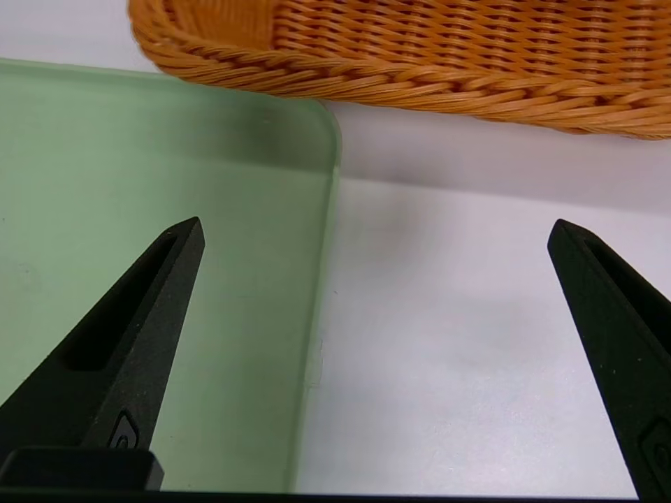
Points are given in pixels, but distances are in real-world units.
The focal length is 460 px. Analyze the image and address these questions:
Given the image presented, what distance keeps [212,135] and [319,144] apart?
2.51 inches

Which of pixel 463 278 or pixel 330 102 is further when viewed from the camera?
pixel 330 102

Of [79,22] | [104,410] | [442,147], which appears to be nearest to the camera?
[104,410]

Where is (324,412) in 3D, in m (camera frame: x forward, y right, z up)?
(0.239, -0.006, -0.085)

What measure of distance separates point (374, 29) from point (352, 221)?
0.106m

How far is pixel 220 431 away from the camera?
0.239m

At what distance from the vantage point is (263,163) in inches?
10.35

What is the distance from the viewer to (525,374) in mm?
237

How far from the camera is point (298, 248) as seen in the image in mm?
254

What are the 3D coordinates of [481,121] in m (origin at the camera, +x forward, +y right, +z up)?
(0.262, 0.084, 0.074)

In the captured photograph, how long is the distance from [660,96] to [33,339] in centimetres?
31.6

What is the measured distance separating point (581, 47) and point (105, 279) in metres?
0.289

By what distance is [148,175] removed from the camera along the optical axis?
26.5 centimetres

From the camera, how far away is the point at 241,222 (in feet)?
0.845

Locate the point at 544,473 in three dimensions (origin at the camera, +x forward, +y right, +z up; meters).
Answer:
(0.228, 0.106, -0.113)

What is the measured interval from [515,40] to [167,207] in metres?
0.214

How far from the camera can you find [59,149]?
271 mm

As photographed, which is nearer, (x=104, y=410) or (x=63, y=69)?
(x=104, y=410)

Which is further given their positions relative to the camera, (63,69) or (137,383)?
(63,69)

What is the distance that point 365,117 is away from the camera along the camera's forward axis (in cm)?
26.6

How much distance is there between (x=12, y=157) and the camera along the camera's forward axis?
272 mm

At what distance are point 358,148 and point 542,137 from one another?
0.342 ft

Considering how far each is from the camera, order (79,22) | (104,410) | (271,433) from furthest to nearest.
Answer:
(79,22) → (271,433) → (104,410)
